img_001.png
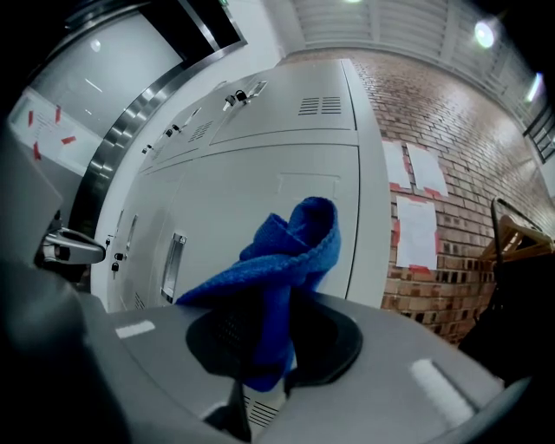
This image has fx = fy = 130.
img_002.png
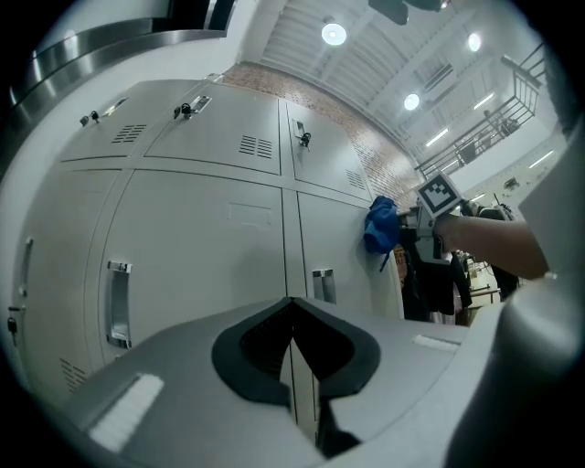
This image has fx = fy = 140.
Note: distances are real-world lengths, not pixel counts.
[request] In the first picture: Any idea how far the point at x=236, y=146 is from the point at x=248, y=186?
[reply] about 3.7 inches
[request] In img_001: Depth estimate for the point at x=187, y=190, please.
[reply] about 7.8 inches
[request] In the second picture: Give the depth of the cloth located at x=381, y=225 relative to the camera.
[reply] about 10.3 inches
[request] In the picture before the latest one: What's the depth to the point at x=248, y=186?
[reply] about 6.0 inches
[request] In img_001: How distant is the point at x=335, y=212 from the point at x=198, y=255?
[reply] about 6.3 inches
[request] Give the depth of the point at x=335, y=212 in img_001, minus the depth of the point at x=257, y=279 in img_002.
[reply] -3.4 inches
